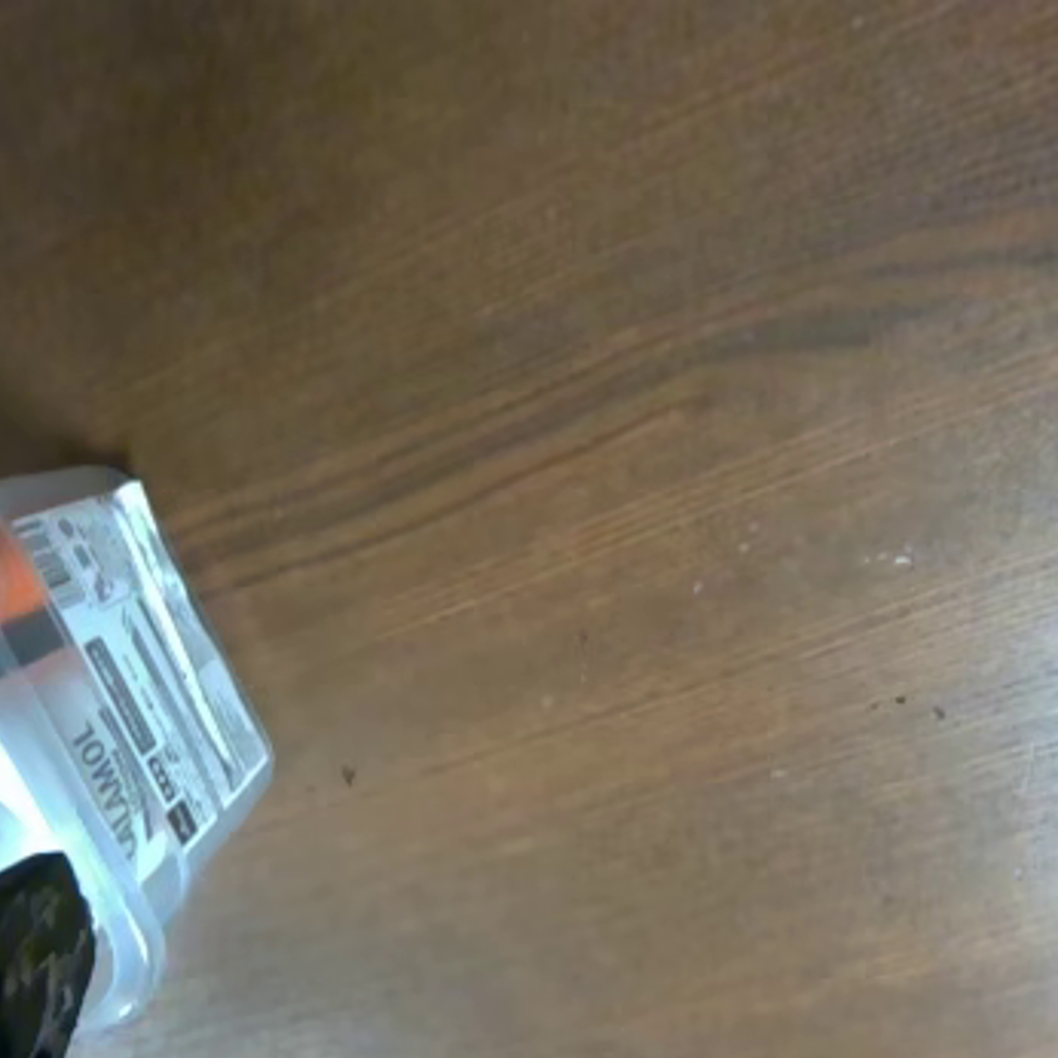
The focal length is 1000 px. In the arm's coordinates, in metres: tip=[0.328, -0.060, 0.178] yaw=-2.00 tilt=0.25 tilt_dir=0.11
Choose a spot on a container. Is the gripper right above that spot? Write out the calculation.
Container: at (133, 744)
Spot straight below the gripper: (653, 527)
Offset right in the picture ~ -0.122 m
Offset up in the picture ~ -0.045 m
Picture right, in the arm's axes = (cos(yaw), sin(yaw)) = (cos(-2.00), sin(-2.00)) = (-0.416, -0.909)
Picture up, in the arm's axes = (-sin(yaw), cos(yaw)) = (0.909, -0.416)
Move = offset right * picture right + offset up * picture up = -0.122 * (-0.416, -0.909) + (-0.045) * (0.909, -0.416) = (0.010, 0.130) m
Target = tip + move = (0.328, -0.060) + (0.010, 0.130) = (0.338, 0.070) m
Distance to move = sqrt(0.010**2 + 0.130**2) = 0.130 m
Lined up (within 0.02 m)? 0.130 >= 0.02, so no
